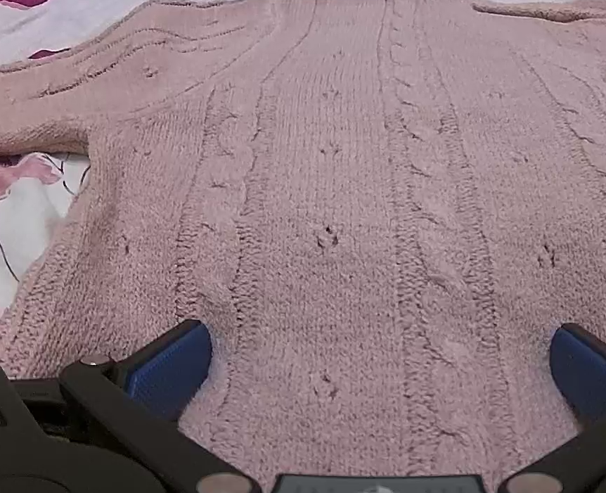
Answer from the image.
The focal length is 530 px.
How far into the scene is the spot at (433, 171), counting from the camera, in millimetres?
182
Checking: how far is the spot at (129, 368) from my camera right now, in millimetres?
106
Range to the spot at (134, 119), in millimetres?
224
How far does the spot at (538, 157) lie from the point of view of this shot, in millimetres?
183
What's the z-distance of the spot at (34, 77) from the camera, in millimetres?
294
Please compute the straight-line distance between the spot at (538, 157) and the spot at (508, 227). Measure in millimetres.
45
In the actual world, the spot at (433, 171) is how far from the spot at (129, 368), in millimetres?
125
The spot at (246, 191) nearer to the lens than the spot at (508, 227)? Answer yes or no.
no
